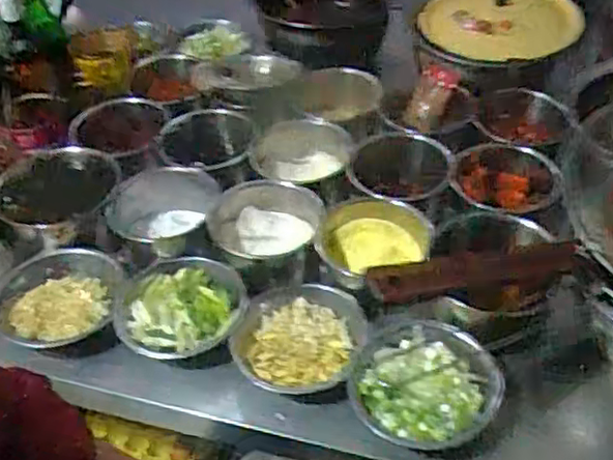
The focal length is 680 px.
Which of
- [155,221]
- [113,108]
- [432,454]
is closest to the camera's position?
[432,454]

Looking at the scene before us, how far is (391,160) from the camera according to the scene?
109.9cm

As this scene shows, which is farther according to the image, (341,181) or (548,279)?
(341,181)

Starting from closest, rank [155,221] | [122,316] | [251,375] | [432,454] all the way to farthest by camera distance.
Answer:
[432,454] < [251,375] < [122,316] < [155,221]

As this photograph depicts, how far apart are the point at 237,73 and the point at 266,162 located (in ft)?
0.51

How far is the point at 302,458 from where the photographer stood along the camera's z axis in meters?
0.81

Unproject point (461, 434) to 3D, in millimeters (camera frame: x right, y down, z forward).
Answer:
(173, 228, 748)

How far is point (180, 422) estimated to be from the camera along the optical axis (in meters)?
0.84

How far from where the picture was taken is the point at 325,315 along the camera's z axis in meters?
0.90

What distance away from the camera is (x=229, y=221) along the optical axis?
1.02 metres

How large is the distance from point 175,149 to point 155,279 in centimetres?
32.1

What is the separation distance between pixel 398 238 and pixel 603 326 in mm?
305

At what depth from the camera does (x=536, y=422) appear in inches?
32.24

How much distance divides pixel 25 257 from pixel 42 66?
1.237 ft

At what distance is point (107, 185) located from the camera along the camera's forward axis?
1060 mm

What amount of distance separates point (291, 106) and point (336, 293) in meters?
0.36

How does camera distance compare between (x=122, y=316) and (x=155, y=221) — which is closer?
(x=122, y=316)

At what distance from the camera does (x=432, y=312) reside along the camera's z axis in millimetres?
846

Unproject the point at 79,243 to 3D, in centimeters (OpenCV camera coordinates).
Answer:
(-32.5, 2.0, 99.8)

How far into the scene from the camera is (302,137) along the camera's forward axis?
3.619 feet

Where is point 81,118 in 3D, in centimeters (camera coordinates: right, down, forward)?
(-39.4, -19.5, 122.1)

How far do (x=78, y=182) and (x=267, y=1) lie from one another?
0.47 meters

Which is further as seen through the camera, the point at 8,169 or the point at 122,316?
the point at 8,169
